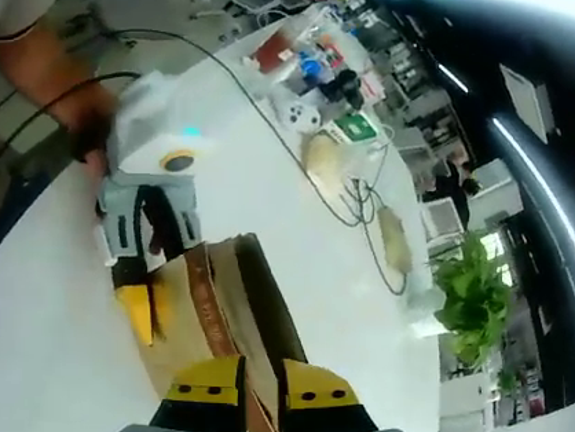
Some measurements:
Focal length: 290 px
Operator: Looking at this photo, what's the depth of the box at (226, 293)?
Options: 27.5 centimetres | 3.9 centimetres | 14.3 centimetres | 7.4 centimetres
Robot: 14.3 centimetres
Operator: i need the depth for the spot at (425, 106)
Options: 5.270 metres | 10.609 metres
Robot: 5.270 metres
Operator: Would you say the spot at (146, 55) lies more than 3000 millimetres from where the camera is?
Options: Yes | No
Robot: No
